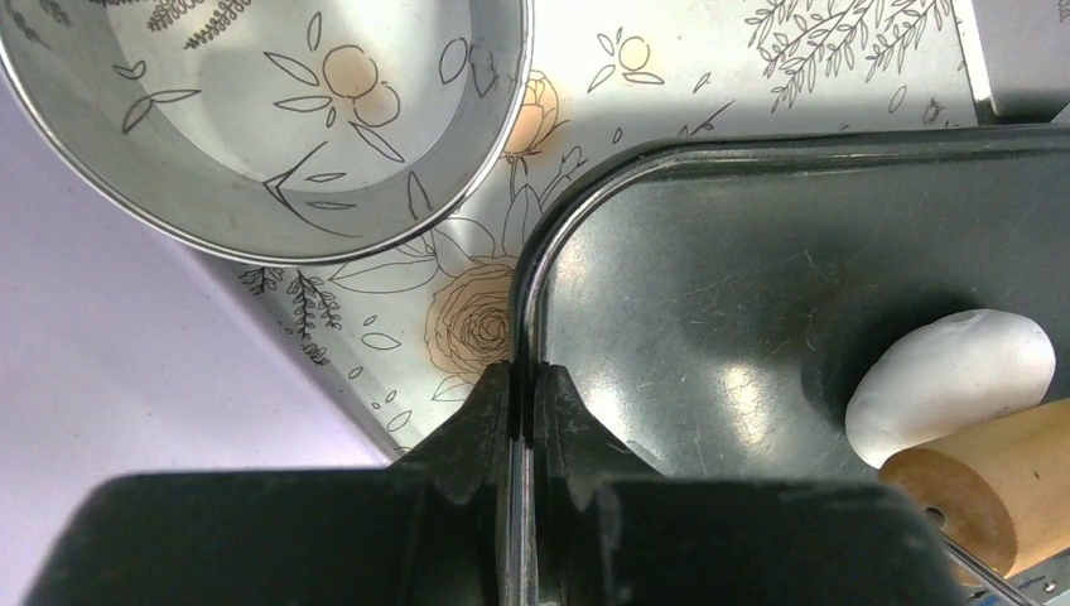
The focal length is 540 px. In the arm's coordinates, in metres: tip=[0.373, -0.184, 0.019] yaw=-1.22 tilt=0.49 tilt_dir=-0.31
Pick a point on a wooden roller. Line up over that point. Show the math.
Wooden roller: at (986, 476)
Where the gripper would land: (521, 361)
Gap right in the image ≈ 0.120 m
Gap up in the image ≈ -0.027 m
Image right, in the arm's axes = (cos(yaw), sin(yaw)) = (cos(-1.22), sin(-1.22)) = (0.344, -0.939)
Image up, in the arm's axes = (-sin(yaw), cos(yaw)) = (0.939, 0.344)
Move = gap right * image right + gap up * image up = 0.120 * (0.344, -0.939) + (-0.027) * (0.939, 0.344) = (0.016, -0.122) m
Goal = tip + move = (0.373, -0.184) + (0.016, -0.122) = (0.389, -0.306) m
Distance to move = sqrt(0.016^2 + (-0.122)^2) = 0.123 m
Already lined up (within 0.02 m)? 0.123 >= 0.02, so no
